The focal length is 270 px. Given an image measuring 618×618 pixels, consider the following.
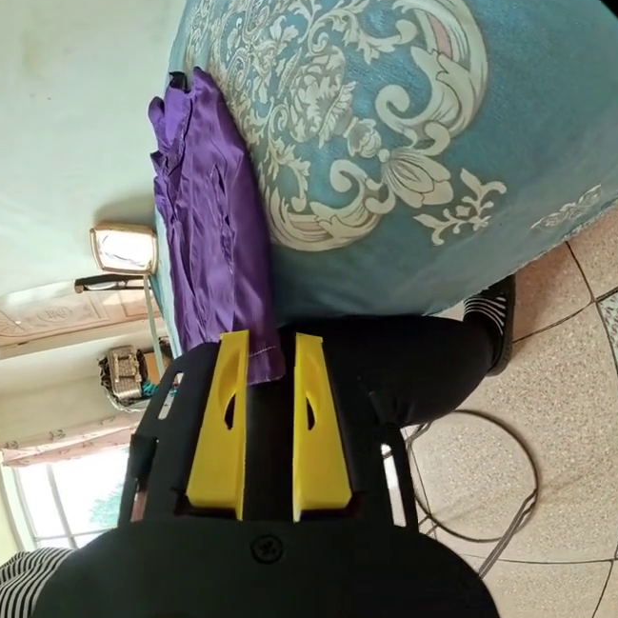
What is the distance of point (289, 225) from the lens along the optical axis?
204mm

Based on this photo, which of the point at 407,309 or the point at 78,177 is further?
the point at 78,177

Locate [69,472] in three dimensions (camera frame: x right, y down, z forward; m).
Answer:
(-3.377, 2.261, 2.286)

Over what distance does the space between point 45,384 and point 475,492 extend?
4.473 metres

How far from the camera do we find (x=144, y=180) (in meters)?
1.067

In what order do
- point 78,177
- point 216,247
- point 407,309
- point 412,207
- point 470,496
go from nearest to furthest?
point 412,207, point 407,309, point 216,247, point 470,496, point 78,177

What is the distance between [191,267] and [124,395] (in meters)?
2.785

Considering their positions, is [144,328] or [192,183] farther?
[144,328]

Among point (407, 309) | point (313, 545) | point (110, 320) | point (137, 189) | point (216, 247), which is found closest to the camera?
point (313, 545)

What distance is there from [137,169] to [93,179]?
0.719 feet

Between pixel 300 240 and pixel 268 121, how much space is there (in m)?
0.128

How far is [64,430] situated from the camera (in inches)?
90.39

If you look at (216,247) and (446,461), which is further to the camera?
(446,461)

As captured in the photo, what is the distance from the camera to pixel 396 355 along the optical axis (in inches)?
11.29

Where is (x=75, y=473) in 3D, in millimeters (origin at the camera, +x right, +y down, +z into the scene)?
(-3277, 2276, 2335)

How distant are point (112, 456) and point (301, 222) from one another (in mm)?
4300

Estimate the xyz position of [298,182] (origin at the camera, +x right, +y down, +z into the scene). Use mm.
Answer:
(-6, -93, 187)

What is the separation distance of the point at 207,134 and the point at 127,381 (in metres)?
2.915

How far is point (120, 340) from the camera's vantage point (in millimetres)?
2421

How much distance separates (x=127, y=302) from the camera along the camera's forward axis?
6.825 feet

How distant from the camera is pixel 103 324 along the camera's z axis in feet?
7.205

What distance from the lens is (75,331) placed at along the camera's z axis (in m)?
2.057

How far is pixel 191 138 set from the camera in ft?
1.441
